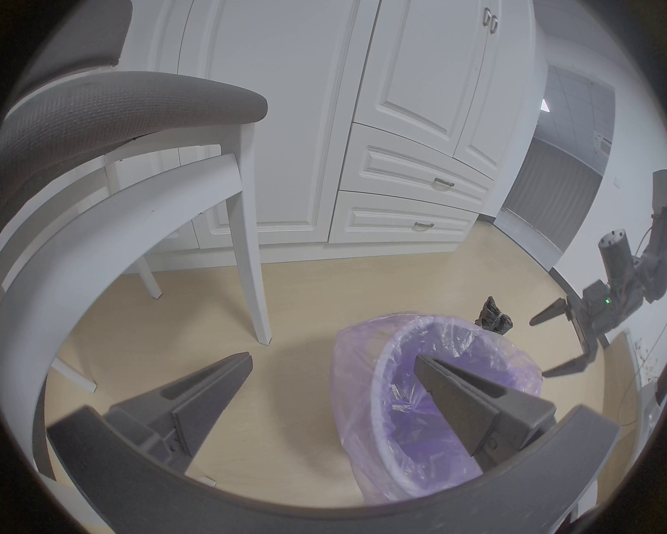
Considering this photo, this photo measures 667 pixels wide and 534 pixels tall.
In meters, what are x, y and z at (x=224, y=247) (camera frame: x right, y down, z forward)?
(-0.329, -0.063, 0.496)

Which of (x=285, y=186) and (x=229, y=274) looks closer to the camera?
(x=285, y=186)

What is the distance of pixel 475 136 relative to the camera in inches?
17.92

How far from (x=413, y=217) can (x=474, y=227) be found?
1369 mm

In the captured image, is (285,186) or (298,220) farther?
(298,220)

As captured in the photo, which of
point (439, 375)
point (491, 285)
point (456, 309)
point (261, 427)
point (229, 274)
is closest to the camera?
point (439, 375)

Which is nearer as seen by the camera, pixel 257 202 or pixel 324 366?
pixel 324 366

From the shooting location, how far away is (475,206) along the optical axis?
2.307 ft

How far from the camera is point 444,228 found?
739 millimetres

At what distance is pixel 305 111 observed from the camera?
320mm

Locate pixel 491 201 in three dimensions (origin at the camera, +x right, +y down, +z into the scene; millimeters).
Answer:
(1800, -754, 1552)

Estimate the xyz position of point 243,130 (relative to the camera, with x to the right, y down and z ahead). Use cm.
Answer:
(-8.1, -12.4, 12.7)

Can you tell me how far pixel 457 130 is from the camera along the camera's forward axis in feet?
1.409

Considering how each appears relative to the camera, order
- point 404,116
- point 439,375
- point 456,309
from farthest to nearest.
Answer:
1. point 456,309
2. point 404,116
3. point 439,375

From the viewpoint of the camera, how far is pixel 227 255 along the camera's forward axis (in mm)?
519

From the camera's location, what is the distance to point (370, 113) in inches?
13.99

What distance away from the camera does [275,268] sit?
0.583m

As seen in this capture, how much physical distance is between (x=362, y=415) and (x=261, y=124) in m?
0.521

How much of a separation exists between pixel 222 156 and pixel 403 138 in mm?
494

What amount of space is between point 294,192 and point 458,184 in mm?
633

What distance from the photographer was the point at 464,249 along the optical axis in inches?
39.63

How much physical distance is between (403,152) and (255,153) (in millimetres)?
405

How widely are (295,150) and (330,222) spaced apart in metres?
0.236
